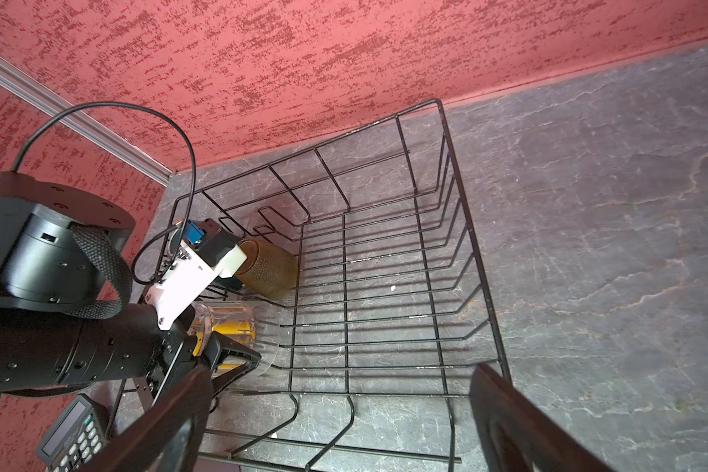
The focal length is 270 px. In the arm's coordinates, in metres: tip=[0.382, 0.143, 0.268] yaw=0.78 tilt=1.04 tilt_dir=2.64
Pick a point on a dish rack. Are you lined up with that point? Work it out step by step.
Dish rack: pixel (387, 318)
Spot straight below the gripper: (438, 391)
Gap right in the picture: about -0.046 m
Gap up in the picture: about 0.073 m
Picture right, in the arm's axes = (cos(yaw), sin(yaw)) = (cos(0.78), sin(0.78)) = (0.711, 0.703)
Picture up, in the arm's axes = (-sin(yaw), cos(yaw)) = (-0.703, 0.711)
Move = gap right * picture right + gap up * picture up = -0.046 * (0.711, 0.703) + 0.073 * (-0.703, 0.711) = (-0.084, 0.020) m
Target = tip + move = (0.382, 0.143) + (-0.084, 0.020) = (0.298, 0.163) m
Distance to move = sqrt((-0.084)^2 + 0.020^2) = 0.086 m
Lined up (within 0.02 m)? 0.086 >= 0.02, so no
